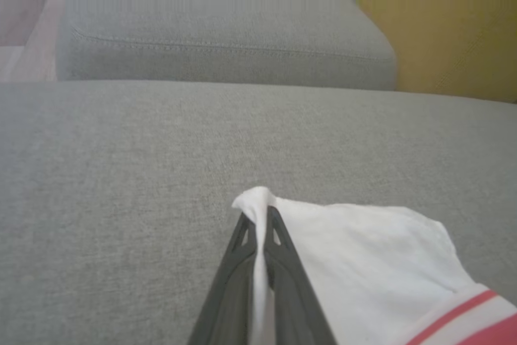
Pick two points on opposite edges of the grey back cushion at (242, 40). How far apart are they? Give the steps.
Real size: about 52.4 cm
Edges: (59, 35), (390, 45)
Size in pixels = sqrt((390 - 59)^2 + (45 - 35)^2) = 331 px
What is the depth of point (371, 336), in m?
0.100
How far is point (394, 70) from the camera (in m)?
0.466
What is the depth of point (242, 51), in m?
0.332
